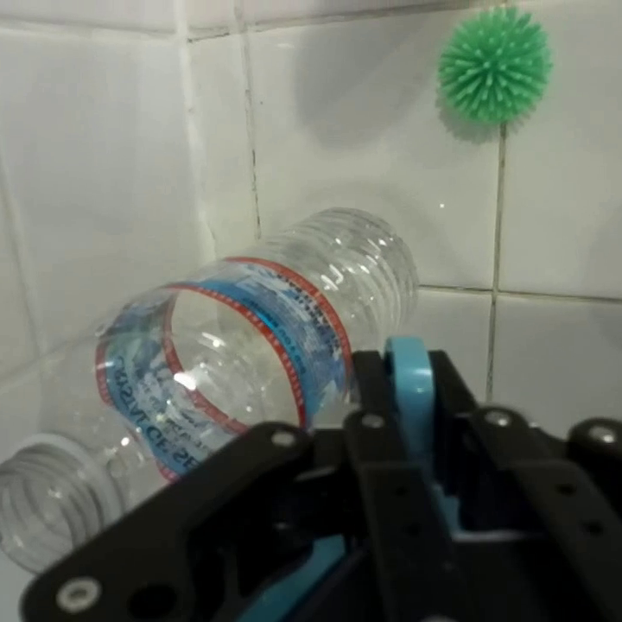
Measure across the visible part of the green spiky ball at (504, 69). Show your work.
True size ≈ 3.6 cm
Endpoints: (452, 39), (543, 92)
Size in the image = sqrt((543 - 452)^2 + (92 - 39)^2) = 105 px
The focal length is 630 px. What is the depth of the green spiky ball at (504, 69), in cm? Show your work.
Distance from the camera = focal length * true size / size in the image = 630 * 3.6 / 105 = 21.6 cm
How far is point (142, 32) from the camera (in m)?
0.274
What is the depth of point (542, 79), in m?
0.219
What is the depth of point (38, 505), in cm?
13.4
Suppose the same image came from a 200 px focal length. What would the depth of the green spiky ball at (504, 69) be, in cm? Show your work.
Distance from the camera = focal length * true size / size in the image = 200 * 3.6 / 105 = 6.9 cm
